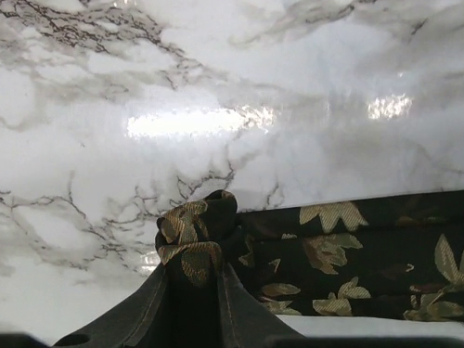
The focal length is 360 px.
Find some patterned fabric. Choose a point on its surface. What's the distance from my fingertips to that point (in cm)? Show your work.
Where the fingertips would meet: at (195, 272), depth ≈ 14.9 cm
Patterned fabric: at (422, 256), depth ≈ 16.9 cm
Forward = object depth - fingertip depth = 16.9 - 14.9 = 2.0 cm
Right of the fingertips ≈ 10.5 cm
Down from the fingertips ≈ -0.5 cm
Distance = √(forward² + right² + down²) = √(2.0² + 10.5² + (-0.5)²) = 10.7 cm
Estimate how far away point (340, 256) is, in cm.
17.8
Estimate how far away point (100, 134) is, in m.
0.197
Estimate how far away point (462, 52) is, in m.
0.157
